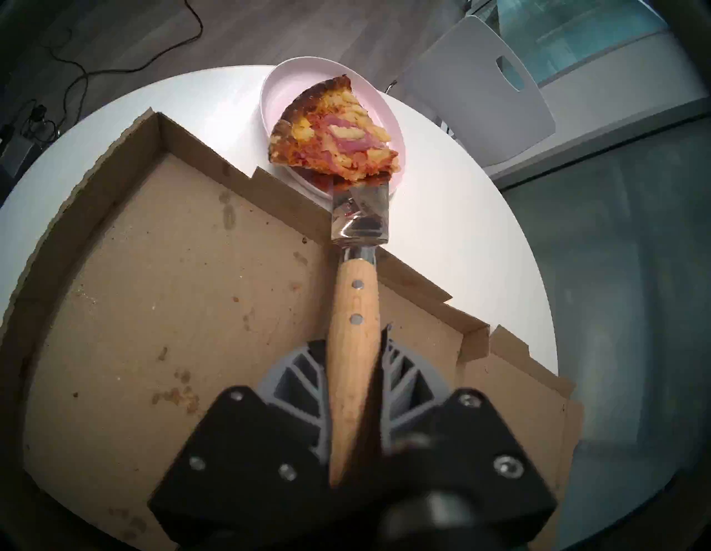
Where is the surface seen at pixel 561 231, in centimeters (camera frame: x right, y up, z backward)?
(68.4, 12.6, -80.4)

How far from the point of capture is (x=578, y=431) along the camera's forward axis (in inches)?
19.19

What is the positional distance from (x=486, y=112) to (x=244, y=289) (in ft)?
3.032

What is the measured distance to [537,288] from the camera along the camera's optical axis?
52.2 cm

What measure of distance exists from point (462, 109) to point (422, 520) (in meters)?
1.019

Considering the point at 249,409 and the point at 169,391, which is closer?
the point at 249,409

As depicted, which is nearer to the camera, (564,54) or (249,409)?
(249,409)

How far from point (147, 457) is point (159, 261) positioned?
0.146 meters

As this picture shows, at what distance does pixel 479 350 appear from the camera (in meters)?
0.324

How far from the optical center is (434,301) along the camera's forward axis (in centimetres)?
31.7

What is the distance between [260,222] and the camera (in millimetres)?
240

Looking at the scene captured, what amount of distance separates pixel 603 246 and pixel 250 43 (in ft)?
5.324

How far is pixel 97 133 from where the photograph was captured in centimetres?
17.7

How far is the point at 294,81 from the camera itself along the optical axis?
11.42 inches

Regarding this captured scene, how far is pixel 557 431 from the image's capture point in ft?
1.585

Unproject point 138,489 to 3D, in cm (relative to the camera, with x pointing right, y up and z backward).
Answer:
(-15.7, -16.1, -14.9)

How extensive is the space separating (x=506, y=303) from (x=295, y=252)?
1.245ft

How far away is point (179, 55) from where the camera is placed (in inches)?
36.13

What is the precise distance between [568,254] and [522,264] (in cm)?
41.6

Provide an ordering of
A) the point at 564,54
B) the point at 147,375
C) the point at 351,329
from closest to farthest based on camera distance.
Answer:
the point at 351,329
the point at 147,375
the point at 564,54

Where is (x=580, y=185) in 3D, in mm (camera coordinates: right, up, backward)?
(777, 287, -800)

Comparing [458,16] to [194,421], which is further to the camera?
[458,16]

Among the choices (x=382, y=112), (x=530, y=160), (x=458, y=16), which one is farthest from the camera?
(x=458, y=16)
